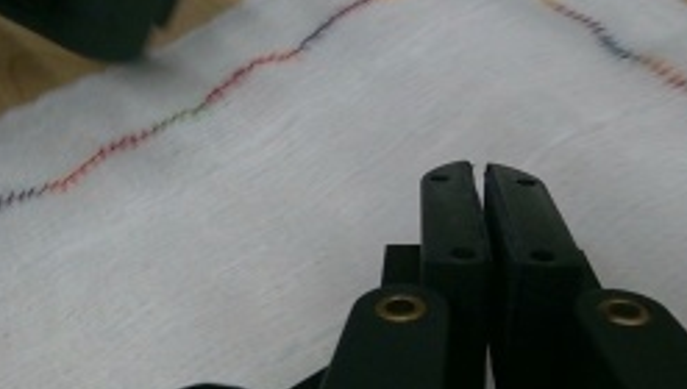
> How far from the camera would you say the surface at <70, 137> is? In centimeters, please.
15.9 cm.
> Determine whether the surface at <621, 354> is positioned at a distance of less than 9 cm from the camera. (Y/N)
Y.
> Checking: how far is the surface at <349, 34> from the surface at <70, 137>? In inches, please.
2.9 in.
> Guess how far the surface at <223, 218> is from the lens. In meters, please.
0.141 m.
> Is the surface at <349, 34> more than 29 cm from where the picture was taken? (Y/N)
N.
